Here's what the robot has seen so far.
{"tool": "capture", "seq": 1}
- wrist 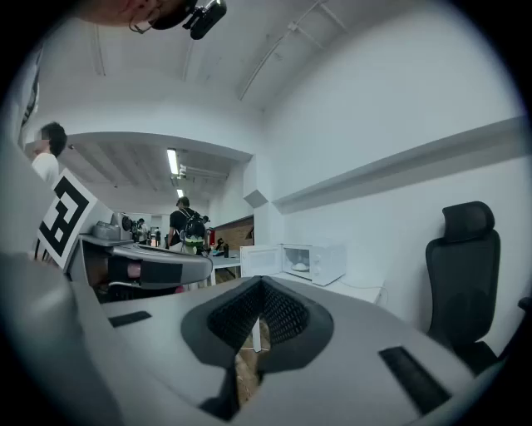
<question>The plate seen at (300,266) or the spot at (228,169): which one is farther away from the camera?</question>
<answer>The spot at (228,169)</answer>
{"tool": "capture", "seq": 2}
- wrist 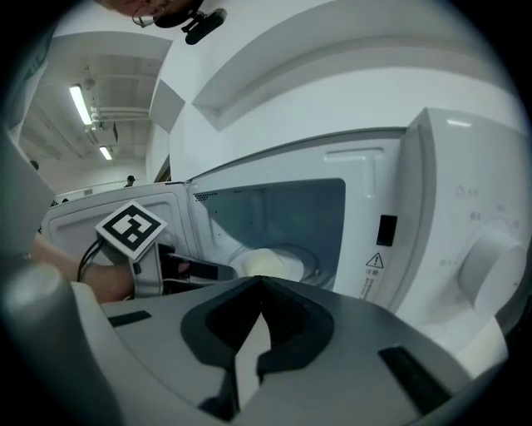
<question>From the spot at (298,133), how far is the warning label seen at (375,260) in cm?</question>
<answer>40.5 cm</answer>
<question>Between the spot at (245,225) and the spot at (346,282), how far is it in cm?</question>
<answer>33.1 cm</answer>
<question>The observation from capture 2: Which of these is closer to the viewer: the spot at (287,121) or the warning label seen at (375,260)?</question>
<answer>The warning label seen at (375,260)</answer>
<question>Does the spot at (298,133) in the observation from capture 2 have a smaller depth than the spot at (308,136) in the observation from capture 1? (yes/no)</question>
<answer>Yes</answer>
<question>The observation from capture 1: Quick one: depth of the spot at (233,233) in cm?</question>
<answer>326.5 cm</answer>
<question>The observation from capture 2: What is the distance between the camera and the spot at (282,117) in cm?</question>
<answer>37.3 cm</answer>
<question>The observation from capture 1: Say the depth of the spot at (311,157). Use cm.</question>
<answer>99.2 cm</answer>
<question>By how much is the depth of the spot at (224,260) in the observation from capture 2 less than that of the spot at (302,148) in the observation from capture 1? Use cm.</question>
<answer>78.1 cm</answer>
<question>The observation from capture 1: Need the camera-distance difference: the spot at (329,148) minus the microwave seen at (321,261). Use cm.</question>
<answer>14.3 cm</answer>
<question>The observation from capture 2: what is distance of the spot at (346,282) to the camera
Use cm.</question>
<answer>8.6 cm</answer>
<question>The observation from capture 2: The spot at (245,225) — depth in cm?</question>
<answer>39.0 cm</answer>
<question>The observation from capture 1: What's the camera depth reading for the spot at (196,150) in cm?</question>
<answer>137.8 cm</answer>
